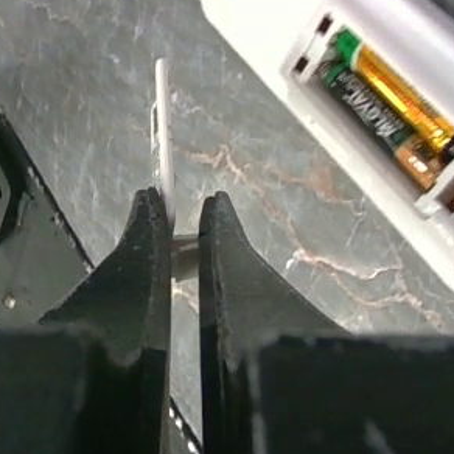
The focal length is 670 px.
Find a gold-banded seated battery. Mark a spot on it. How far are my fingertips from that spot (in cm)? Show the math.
Where the fingertips would meet: pixel (189, 204), depth ≈ 15.0 cm
Gold-banded seated battery: pixel (358, 98), depth ≈ 17.7 cm
Forward = object depth - fingertip depth = 17.7 - 15.0 = 2.7 cm
Right of the fingertips ≈ 4.4 cm
Down from the fingertips ≈ -2.5 cm
Distance = sqrt(forward^2 + right^2 + down^2) = sqrt(2.7^2 + 4.4^2 + (-2.5)^2) = 5.7 cm
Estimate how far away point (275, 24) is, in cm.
19.5
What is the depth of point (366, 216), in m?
0.20
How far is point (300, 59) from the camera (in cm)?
18.9
